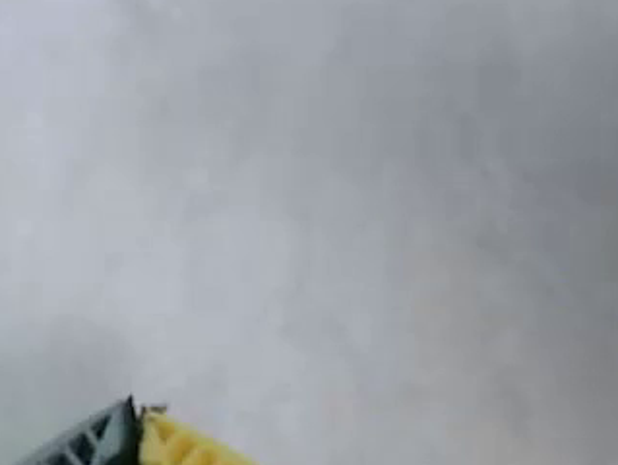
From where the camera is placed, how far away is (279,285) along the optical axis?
0.489 ft

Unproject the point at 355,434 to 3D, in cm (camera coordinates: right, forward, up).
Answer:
(0.8, 14.4, -3.3)

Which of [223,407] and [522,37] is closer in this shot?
[223,407]

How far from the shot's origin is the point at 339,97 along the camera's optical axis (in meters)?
0.16

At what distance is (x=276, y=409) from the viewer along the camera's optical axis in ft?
0.47

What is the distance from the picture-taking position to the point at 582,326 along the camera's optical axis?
151 millimetres

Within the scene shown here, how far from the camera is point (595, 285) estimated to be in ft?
0.50

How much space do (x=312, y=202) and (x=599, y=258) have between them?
4.9 centimetres

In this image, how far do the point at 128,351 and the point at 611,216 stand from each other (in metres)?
0.09

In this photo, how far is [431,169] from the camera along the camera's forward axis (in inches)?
6.15

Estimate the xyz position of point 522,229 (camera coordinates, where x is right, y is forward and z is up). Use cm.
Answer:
(3.6, 15.5, 0.0)

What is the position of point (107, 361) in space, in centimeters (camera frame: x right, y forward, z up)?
(-3.4, 14.3, -2.2)

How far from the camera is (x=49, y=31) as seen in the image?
0.517 ft

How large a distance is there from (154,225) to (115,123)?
2.0cm

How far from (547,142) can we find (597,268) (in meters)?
0.02

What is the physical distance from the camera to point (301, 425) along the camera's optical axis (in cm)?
14.4

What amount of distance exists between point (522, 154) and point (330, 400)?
5.4cm

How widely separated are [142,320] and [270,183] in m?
0.03

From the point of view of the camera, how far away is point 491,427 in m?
0.15
